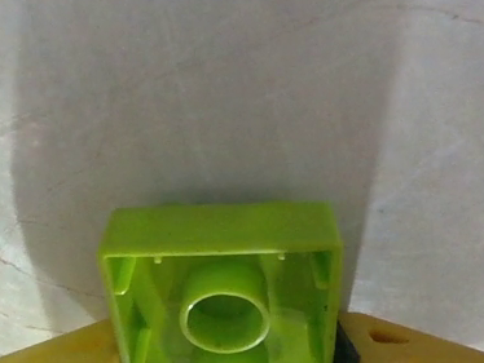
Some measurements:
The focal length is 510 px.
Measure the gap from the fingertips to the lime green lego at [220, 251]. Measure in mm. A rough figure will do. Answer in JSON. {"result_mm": 35}
